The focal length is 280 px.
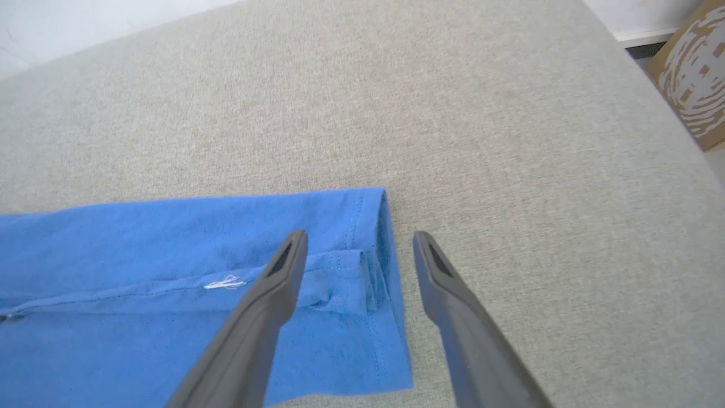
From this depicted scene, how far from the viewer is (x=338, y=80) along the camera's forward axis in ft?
0.785

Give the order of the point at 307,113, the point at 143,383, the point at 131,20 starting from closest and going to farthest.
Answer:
the point at 143,383 → the point at 307,113 → the point at 131,20

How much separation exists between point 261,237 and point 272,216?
1.6 centimetres

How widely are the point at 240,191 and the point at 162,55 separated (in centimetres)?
21.4

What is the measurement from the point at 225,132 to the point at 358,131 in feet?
0.365

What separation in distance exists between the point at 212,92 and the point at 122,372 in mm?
224

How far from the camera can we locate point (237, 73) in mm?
259

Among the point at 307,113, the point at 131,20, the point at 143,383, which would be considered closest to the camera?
the point at 143,383

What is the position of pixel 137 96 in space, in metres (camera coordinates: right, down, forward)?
(-0.217, -0.104, 0.265)

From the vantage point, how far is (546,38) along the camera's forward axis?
24.5 centimetres

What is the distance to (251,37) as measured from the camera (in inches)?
11.17

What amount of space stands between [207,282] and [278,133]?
120mm

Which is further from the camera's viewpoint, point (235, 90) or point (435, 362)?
point (235, 90)

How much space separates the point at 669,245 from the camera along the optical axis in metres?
0.169

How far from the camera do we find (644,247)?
0.170 metres

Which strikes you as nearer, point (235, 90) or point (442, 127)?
point (442, 127)

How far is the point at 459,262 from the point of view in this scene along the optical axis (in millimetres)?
177

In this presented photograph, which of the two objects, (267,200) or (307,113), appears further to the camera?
(307,113)

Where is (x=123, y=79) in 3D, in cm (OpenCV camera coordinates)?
(-25.0, -13.1, 28.4)

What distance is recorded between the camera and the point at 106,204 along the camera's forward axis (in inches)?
8.15

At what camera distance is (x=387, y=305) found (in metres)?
0.163

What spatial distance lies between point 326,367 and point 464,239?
115 mm

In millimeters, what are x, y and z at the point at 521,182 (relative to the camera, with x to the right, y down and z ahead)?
(111, -15, 190)
